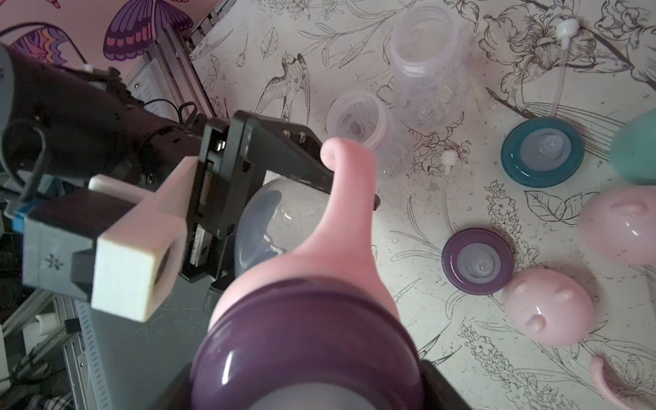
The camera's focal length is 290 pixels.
Report the depth value at the teal collar near (x=541, y=152). Give it in centimeters.
29.8 cm
Between the purple nipple collar near (x=303, y=340) and the spot at pixel (x=19, y=370), what's closest to the camera?
the purple nipple collar near (x=303, y=340)
camera to the spot at pixel (x=552, y=230) distance pls
Give it in centimeters.
32.1 cm
How far back from the lens is the spot at pixel (x=575, y=64), in centimeters?
33.0 cm
Between the spot at pixel (x=380, y=236) and the spot at pixel (x=30, y=333), which is further from where the shot was taken?
the spot at pixel (x=30, y=333)
How far from the purple nipple collar near (x=303, y=340) is the spot at pixel (x=30, y=333), in centimeters?
101.5 cm
camera to the spot at pixel (x=632, y=199) distance pls
Give it in centimeters.
26.7 cm
